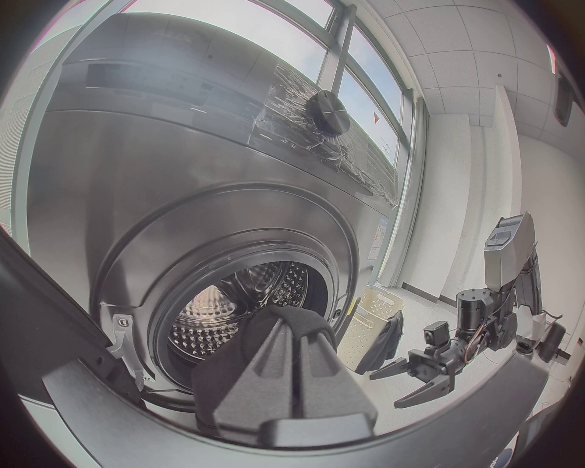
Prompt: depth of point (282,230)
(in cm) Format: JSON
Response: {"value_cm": 19.0}

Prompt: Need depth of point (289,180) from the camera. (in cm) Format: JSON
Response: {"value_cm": 16.4}

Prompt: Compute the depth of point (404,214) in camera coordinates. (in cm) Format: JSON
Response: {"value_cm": 182.2}

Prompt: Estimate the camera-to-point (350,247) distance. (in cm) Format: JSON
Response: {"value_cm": 28.0}

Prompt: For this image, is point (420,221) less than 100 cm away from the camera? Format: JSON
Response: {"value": false}

